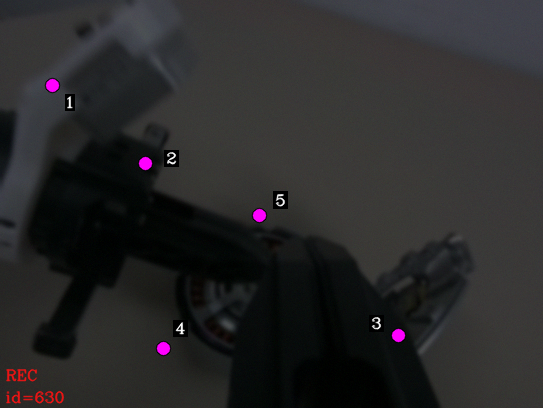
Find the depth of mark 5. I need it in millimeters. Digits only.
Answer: 273
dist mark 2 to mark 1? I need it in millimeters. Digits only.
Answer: 54
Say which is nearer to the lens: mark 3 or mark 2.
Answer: mark 3
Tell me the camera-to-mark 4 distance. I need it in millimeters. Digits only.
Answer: 208
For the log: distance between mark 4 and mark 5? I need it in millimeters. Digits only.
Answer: 113
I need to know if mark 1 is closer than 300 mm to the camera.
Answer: Yes.
